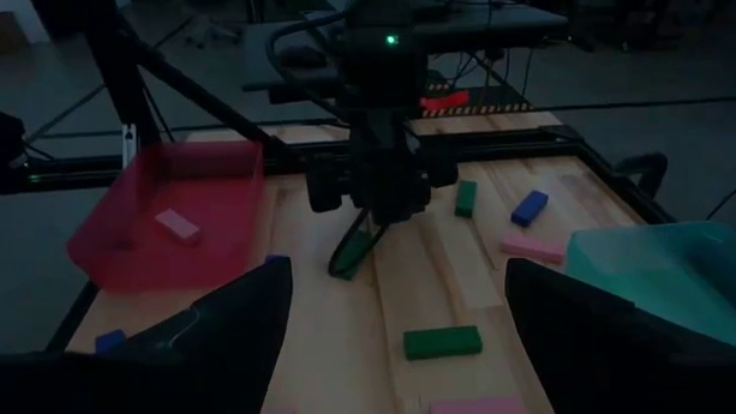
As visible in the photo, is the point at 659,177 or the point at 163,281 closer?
the point at 163,281

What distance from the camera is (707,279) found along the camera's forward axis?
44.7 cm

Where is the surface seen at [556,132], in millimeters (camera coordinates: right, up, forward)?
(352, 139, 726)

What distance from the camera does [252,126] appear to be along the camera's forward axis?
613 mm

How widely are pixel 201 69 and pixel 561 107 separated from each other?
3.00m

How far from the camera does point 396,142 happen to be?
1.193ft

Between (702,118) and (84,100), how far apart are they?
176.53 inches

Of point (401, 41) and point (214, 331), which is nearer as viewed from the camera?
point (214, 331)

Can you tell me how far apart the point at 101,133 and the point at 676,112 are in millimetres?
3933

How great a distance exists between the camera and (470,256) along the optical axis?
0.50 m

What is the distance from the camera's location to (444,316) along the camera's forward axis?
0.43 metres

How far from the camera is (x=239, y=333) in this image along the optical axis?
7.1cm

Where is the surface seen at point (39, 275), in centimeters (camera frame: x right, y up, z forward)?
(-42.1, -8.8, 49.0)

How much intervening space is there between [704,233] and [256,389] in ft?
1.78

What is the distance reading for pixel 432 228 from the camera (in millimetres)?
543

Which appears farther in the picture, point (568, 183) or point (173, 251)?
point (568, 183)

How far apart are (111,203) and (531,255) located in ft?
1.75

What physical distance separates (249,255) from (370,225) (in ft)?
0.55

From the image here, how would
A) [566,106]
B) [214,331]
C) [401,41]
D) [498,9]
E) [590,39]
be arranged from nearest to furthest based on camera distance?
[214,331], [401,41], [498,9], [566,106], [590,39]

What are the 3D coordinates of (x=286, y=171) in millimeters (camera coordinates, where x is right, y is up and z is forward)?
(-139, 61, 660)

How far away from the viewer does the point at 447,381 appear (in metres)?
0.37

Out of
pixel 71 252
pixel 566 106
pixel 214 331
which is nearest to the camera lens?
pixel 214 331

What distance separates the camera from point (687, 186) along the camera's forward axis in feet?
6.66
